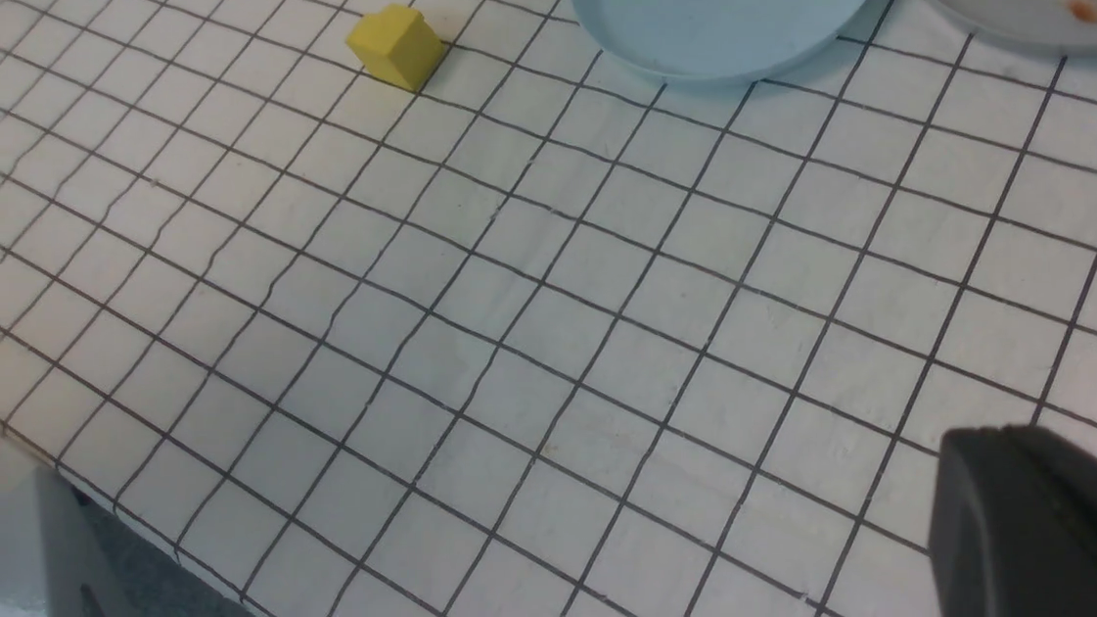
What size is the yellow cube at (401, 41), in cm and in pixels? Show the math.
True size ≈ 4.9 cm
Edge pixels: (370, 73), (424, 20)
Size in pixels = √((424 − 370)² + (73 − 20)²) = 76 px
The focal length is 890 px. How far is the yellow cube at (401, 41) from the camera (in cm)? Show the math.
Depth = focal length × true size / size in pixels = 890 × 4.9 / 76 = 57.4 cm
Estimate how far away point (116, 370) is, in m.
0.518
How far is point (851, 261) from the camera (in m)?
0.438
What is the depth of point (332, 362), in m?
0.484
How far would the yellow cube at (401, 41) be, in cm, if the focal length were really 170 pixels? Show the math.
Depth = focal length × true size / size in pixels = 170 × 4.9 / 76 = 11.0 cm
